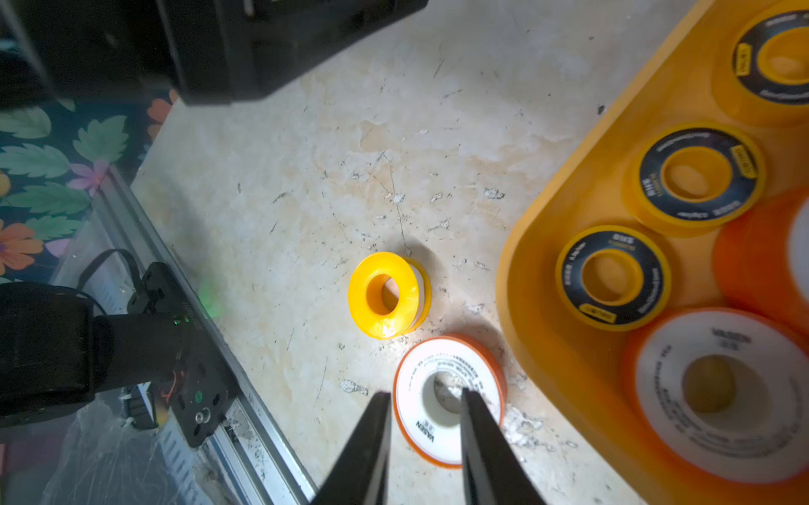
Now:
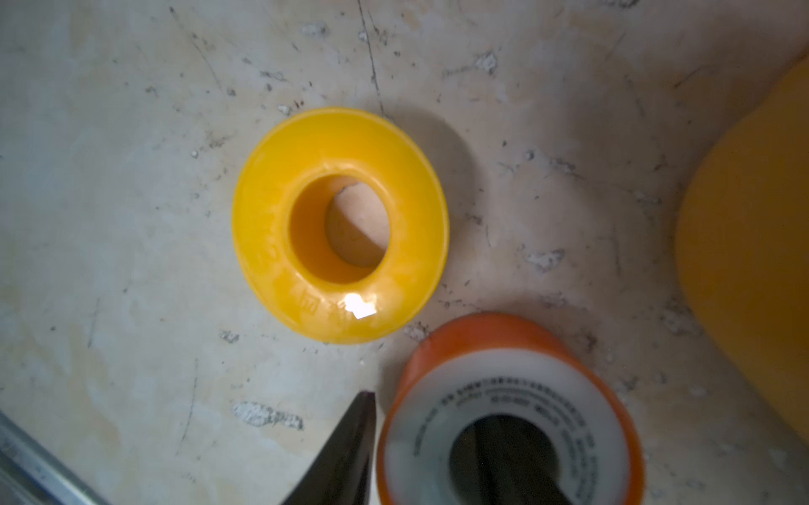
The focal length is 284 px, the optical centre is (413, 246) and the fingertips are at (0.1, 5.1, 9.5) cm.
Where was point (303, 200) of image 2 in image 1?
[371, 284]
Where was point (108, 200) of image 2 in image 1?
[303, 286]
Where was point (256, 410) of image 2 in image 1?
[349, 384]
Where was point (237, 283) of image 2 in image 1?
[345, 320]
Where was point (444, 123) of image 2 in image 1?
[429, 249]
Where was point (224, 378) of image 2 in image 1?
[337, 367]
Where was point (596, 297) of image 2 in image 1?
[501, 327]
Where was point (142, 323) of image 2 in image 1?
[308, 339]
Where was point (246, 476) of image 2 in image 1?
[341, 420]
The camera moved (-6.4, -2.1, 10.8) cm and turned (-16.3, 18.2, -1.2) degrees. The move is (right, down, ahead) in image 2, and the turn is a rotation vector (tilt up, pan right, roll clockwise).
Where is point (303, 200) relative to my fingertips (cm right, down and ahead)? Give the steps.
Match in image 1: (371, 284)
Lens distortion: small, but non-square pixels can throw off triangulation
Depth by eye ≈ 7.5 cm
Right of the camera = (x − centre x) × depth / focal length = (303 − 413) × 7.5 / 284 = -2.9 cm
Down from the camera = (y − centre y) × depth / focal length = (200 − 246) × 7.5 / 284 = -1.2 cm
From the fingertips = (right, down, depth) − fingertips = (-2.9, -1.2, 7.5) − (0.1, 5.1, 9.5) = (-3.0, -6.3, -2.0) cm
Between the fingers? no
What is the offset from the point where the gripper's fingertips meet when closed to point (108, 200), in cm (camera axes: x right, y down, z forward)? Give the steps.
Match in image 1: (303, 286)
Lens distortion: small
With the camera's turn undone = (303, 286) rotated by (16.3, -18.2, 1.2) degrees = (179, 200)
Parallax in x = 179 − 108 = 71 px
Pixels from centre = 179 − 413 = -234 px
Depth = (focal length × move right − pixels from centre × move ahead) / parallax = (284 × (-6.4) − (-234) × 10.8) / 71 = (-1817.6 − (-2527.2)) / 71 = 709.6 / 71 = 10.0 cm
Right of the camera = (x − centre x) × depth / focal length = (108 − 413) × 10.0 / 284 = -10.7 cm
Down from the camera = (y − centre y) × depth / focal length = (200 − 246) × 10.0 / 284 = -1.6 cm
From the fingertips = (right, down, depth) − fingertips = (-10.7, -1.6, 10.0) − (0.1, 5.1, 9.5) = (-10.8, -6.7, 0.5) cm
Between the fingers? no
